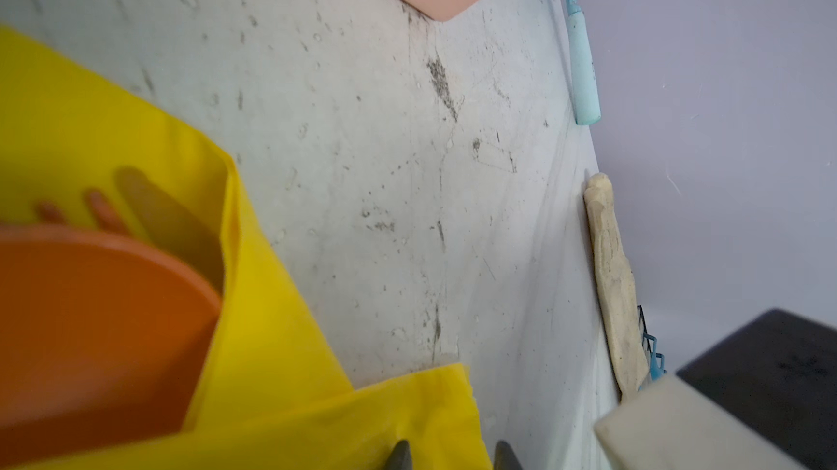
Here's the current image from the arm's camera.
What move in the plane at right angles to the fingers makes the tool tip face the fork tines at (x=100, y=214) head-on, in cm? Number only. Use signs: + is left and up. [5.9, 7.2]
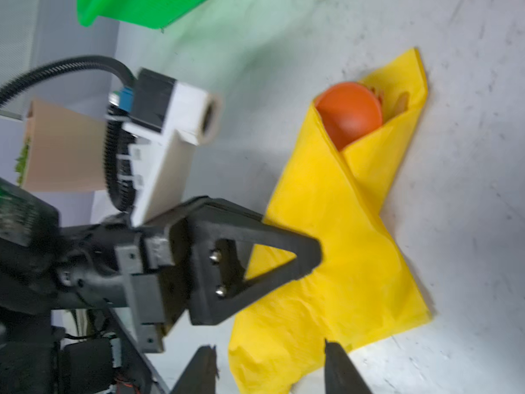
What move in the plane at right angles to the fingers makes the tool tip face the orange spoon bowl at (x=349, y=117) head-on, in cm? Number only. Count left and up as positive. [-4.9, 5.0]
